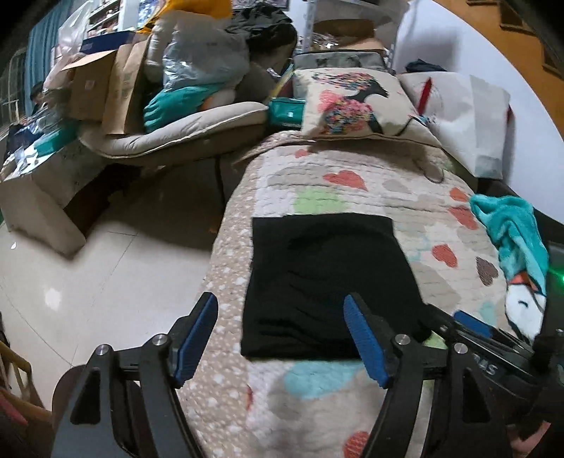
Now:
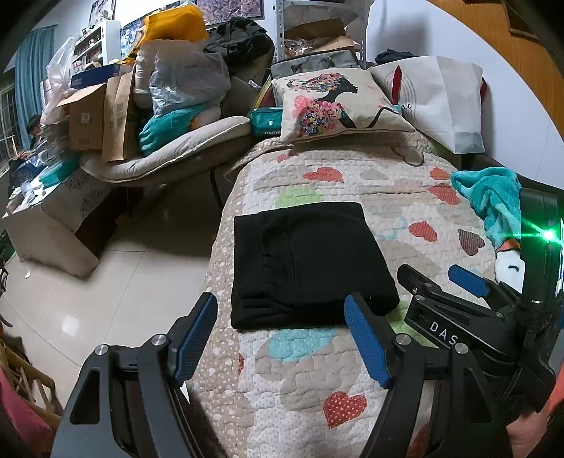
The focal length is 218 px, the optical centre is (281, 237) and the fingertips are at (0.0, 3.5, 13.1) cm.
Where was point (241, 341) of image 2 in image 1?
[250, 371]
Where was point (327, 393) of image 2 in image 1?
[348, 433]
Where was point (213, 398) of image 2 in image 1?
[213, 431]
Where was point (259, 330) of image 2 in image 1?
[273, 360]
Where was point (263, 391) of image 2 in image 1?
[277, 431]
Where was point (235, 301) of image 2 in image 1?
[247, 324]
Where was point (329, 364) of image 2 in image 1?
[352, 401]
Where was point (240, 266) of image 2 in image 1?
[256, 280]
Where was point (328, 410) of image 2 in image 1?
[347, 450]
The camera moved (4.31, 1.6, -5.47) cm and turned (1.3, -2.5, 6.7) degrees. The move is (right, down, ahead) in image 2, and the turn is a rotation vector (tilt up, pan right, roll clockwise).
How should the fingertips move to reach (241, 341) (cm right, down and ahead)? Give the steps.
In image 1: (250, 371)
Lens distortion: too large to triangulate
Depth by eye ≈ 24.5 cm
Right of the camera ≈ -5.0 cm
Down from the camera ≈ 12.9 cm
From the fingertips = (right, down, depth) − fingertips = (-5.0, 12.9, 24.5) − (0.0, 3.5, 13.1) = (-5.0, 9.4, 11.4) cm
Would the fingertips close on that exact spot? no
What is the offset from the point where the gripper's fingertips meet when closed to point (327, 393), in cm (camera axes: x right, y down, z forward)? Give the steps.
In image 1: (348, 433)
Lens distortion: too large to triangulate
Depth by eye ≈ 18.5 cm
Right of the camera ≈ 4.9 cm
Down from the camera ≈ 16.7 cm
From the fingertips = (right, down, depth) − fingertips = (4.9, 16.7, 18.5) − (0.0, 3.5, 13.1) = (4.9, 13.2, 5.4) cm
Would the fingertips close on that exact spot? no
